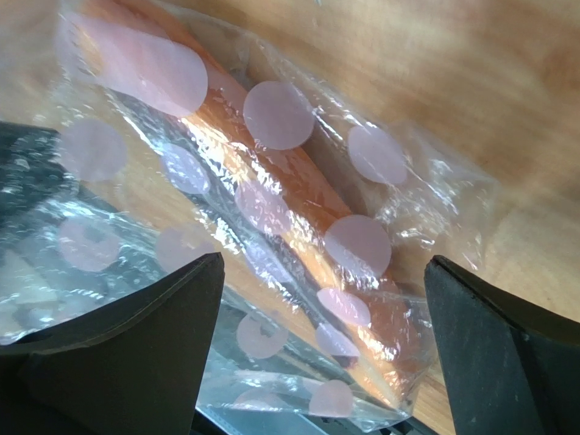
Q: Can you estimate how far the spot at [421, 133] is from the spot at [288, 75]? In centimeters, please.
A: The estimated distance from the spot at [421, 133] to the spot at [288, 75] is 5.7 centimeters.
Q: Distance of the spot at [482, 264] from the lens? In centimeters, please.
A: Measured from the camera, the spot at [482, 264] is 15.9 centimeters away.
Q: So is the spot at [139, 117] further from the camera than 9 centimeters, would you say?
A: yes
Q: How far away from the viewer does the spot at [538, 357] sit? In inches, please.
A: The distance from the camera to the spot at [538, 357] is 2.6 inches.
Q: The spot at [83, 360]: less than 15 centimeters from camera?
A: yes
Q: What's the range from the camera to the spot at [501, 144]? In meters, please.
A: The spot at [501, 144] is at a depth of 0.123 meters.
